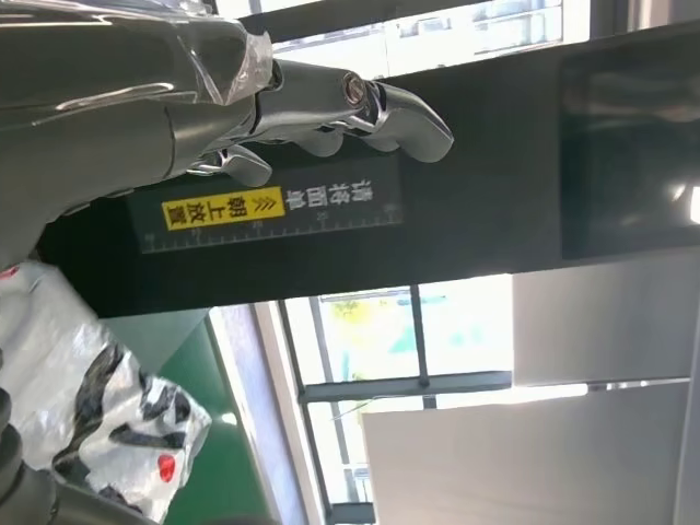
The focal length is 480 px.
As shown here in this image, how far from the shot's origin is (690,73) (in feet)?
0.886

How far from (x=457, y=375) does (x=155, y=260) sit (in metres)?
2.493

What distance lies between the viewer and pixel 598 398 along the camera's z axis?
7.708 ft

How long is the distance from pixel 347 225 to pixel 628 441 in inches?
102.81

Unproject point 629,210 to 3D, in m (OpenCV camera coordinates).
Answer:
(0.170, -0.032, 0.297)

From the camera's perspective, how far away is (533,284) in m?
2.285

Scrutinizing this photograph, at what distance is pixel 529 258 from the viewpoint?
12.27 inches

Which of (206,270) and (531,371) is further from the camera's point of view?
(531,371)

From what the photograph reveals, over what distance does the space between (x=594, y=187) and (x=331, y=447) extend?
124.13 inches

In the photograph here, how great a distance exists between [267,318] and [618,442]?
1958 millimetres

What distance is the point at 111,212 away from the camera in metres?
0.344

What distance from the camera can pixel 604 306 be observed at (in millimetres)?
2255

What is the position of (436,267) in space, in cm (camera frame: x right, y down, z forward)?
(5.8, 0.3, 32.1)

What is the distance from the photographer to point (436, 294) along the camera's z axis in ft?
8.649

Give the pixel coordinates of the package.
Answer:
(114, 416)

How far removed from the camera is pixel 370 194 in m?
0.313

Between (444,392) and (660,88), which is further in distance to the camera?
(444,392)
